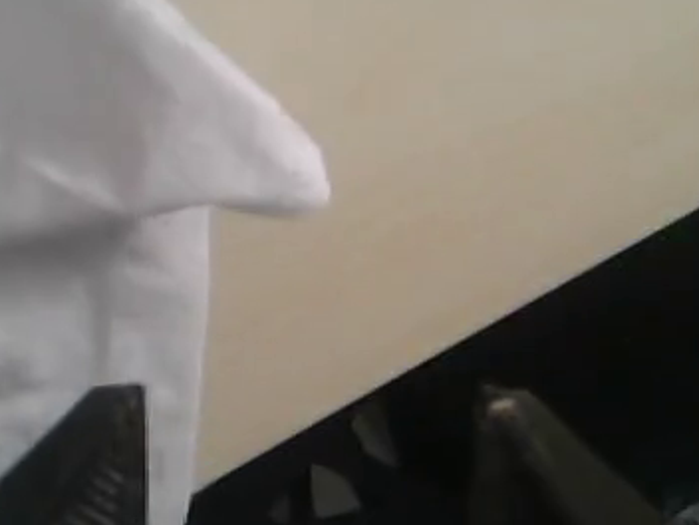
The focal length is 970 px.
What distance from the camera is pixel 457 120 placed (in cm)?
22.6

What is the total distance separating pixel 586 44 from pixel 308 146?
71 millimetres

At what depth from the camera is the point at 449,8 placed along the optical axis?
0.213 metres

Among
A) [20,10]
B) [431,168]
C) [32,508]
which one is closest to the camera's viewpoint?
[32,508]

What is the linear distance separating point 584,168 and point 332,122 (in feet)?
0.223

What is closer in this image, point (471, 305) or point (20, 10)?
point (20, 10)

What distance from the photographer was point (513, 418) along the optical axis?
109 mm

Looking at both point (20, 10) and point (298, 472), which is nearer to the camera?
point (20, 10)

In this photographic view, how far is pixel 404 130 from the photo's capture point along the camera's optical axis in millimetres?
222

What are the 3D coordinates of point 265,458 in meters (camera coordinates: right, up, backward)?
(-0.022, -0.050, -0.255)

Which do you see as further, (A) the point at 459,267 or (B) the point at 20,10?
(A) the point at 459,267

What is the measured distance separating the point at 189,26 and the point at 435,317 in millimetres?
99

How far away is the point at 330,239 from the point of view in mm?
229

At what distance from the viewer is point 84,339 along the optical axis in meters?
0.218

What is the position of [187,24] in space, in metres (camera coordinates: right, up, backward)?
(-0.033, 0.048, -0.193)

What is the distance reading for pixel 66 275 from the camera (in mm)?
211

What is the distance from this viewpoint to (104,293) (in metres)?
0.215

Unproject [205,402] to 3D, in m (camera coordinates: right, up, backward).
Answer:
(-0.035, -0.034, -0.240)

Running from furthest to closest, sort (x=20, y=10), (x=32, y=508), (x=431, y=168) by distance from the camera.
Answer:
(x=431, y=168) → (x=20, y=10) → (x=32, y=508)

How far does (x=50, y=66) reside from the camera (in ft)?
0.609

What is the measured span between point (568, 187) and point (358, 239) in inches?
2.17

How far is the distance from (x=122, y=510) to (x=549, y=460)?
0.149 feet

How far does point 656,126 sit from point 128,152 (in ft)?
0.428
